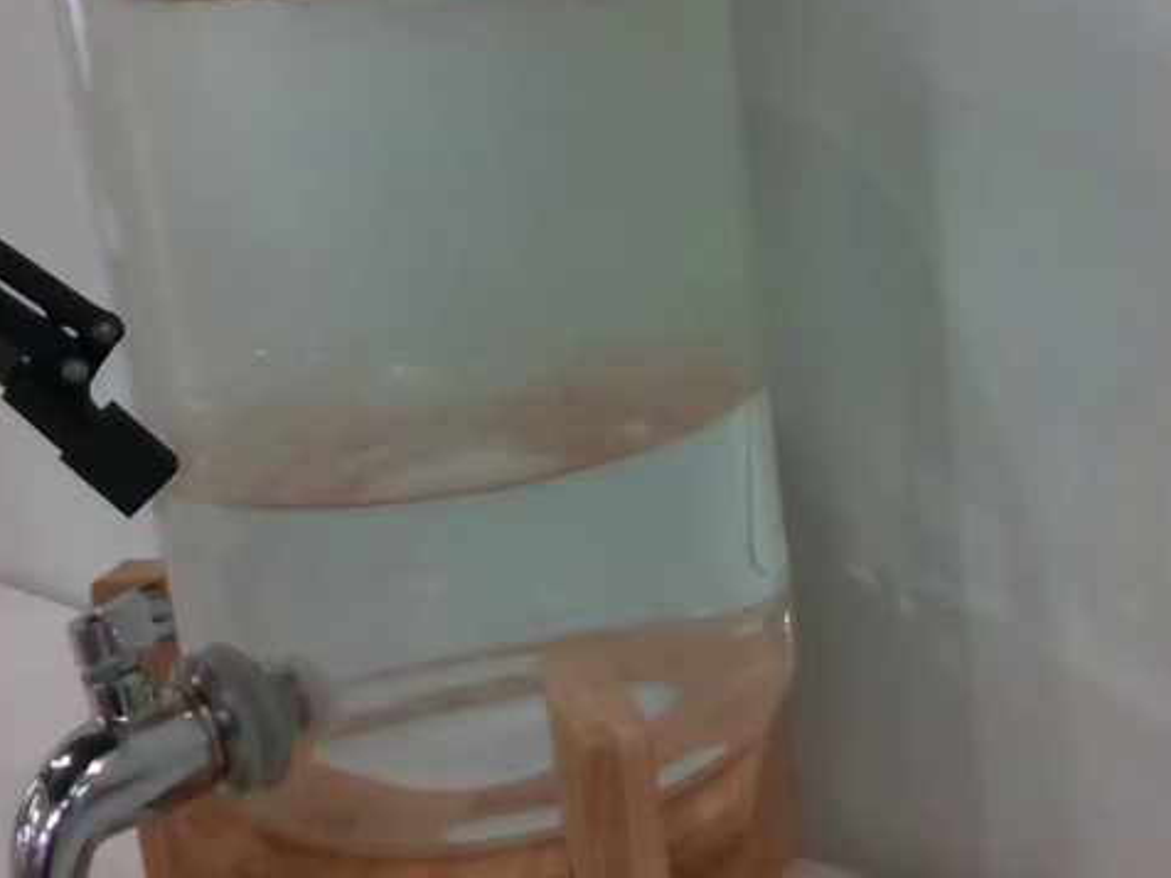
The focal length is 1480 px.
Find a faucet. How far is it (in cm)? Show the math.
Pixel: (227, 724)
Opposite edges: (74, 731), (273, 786)
Size in pixels = sqrt((273 - 74)^2 + (786 - 731)^2) = 206 px
Real size: about 4.3 cm
Depth = focal length * real size / size in pixels = 1480 * 4.3 / 206 = 30.9 cm
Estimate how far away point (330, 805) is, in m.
0.326
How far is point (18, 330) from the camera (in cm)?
29.9
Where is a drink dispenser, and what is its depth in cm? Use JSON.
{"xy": [402, 40], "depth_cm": 29.4}
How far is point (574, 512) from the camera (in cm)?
31.7
